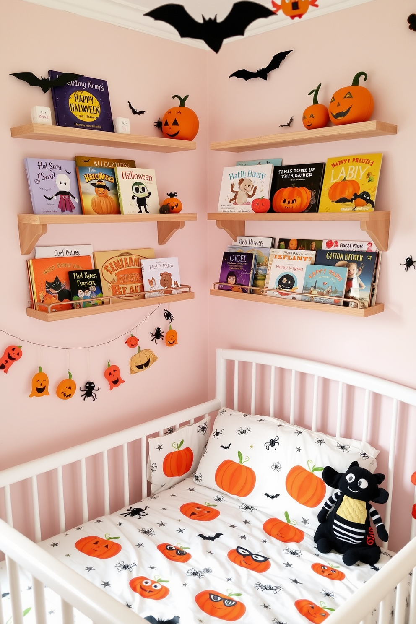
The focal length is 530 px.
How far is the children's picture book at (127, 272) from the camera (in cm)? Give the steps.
Opposite edges: (93, 256), (154, 256)
True size ~ 24.6 cm
Apparent size = 154 - 93 = 61 px
Depth = focal length * true size / apparent size = 530 * 24.6 / 61 = 213.7 cm
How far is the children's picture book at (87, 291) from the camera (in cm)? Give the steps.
Opposite edges: (83, 270), (88, 307)
True size ~ 13.8 cm
Apparent size = sqrt((88 - 83)**2 + (307 - 270)**2) = 37 px
Depth = focal length * true size / apparent size = 530 * 13.8 / 37 = 197.7 cm
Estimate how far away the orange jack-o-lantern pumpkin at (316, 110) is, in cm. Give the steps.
Opposite edges: (318, 84), (324, 127)
True size ~ 15.8 cm
Apparent size = sqrt((324 - 318)**2 + (127 - 84)**2) = 43 px
Depth = focal length * true size / apparent size = 530 * 15.8 / 43 = 194.7 cm
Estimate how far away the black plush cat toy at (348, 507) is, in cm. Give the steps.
Opposite edges: (352, 462), (352, 565)
True size ~ 34.3 cm
Apparent size = 565 - 462 = 103 px
Depth = focal length * true size / apparent size = 530 * 34.3 / 103 = 176.5 cm
